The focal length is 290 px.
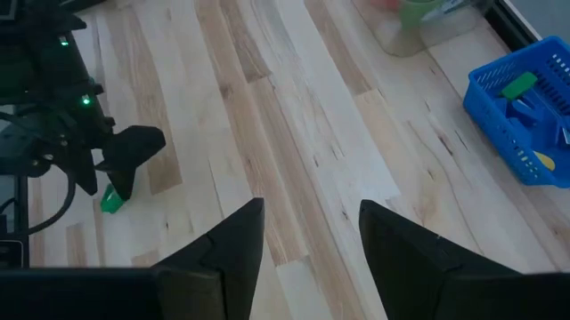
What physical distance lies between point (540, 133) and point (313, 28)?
335 mm

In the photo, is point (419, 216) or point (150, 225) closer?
point (419, 216)

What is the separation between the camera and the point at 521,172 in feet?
1.070

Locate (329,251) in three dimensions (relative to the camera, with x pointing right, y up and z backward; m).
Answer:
(0.053, -0.107, -0.345)

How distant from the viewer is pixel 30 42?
253 millimetres

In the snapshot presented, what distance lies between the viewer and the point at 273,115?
0.414m

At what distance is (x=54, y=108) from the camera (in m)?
0.284

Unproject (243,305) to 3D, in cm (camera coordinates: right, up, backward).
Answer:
(-1.1, -3.9, -7.9)

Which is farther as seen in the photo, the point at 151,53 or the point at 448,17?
the point at 151,53

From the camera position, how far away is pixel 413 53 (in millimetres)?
414

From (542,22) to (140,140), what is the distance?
0.545 meters

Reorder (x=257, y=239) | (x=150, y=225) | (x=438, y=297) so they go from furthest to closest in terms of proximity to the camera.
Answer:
1. (x=150, y=225)
2. (x=257, y=239)
3. (x=438, y=297)

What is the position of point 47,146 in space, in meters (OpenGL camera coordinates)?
(-0.233, 0.015, -0.281)

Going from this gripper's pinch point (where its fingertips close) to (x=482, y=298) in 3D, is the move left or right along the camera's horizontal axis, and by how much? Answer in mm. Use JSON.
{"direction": "right", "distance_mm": 23}

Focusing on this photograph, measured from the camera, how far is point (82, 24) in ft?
1.035

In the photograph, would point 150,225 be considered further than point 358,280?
Yes

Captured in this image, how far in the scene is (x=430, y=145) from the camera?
0.370 metres

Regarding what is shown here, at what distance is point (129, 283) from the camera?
0.114 feet

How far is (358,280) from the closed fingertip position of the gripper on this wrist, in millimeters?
262

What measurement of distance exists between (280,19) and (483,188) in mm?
382

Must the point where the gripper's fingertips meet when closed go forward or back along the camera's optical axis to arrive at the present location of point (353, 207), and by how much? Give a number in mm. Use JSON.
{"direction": "forward", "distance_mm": 249}

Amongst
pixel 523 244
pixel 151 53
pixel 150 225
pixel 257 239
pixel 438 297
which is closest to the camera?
pixel 438 297

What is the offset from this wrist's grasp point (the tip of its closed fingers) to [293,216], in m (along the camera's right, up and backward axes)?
(-0.001, -0.051, -0.255)

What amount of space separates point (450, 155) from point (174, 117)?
15.23 inches

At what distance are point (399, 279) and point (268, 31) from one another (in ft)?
1.511

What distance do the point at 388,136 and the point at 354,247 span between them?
0.151 metres

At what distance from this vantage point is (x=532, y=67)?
0.354m
